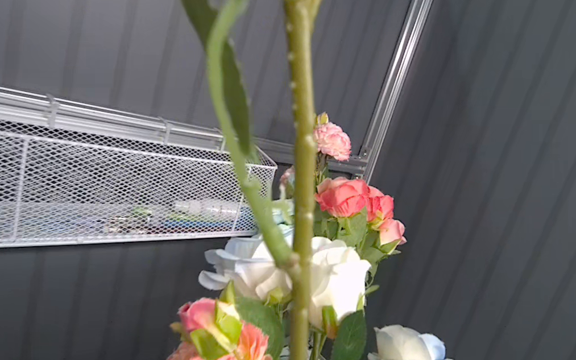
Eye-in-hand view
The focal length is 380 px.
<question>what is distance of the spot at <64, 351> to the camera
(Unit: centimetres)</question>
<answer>Roughly 59cm</answer>
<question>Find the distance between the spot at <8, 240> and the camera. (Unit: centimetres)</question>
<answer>Roughly 37cm</answer>
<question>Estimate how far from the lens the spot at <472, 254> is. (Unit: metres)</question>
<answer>Roughly 0.76m</answer>
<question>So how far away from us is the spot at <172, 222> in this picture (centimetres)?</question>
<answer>Roughly 52cm</answer>
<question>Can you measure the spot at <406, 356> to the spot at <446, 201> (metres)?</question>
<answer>Roughly 0.55m</answer>
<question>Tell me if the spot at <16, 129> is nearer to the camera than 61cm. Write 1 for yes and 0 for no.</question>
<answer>1</answer>
